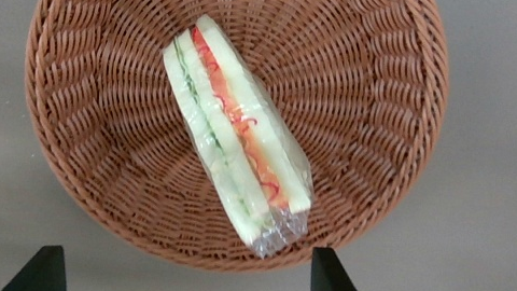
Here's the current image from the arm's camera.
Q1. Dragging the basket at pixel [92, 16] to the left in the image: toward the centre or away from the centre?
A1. away from the centre

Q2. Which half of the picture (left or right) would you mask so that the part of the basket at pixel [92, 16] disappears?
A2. left

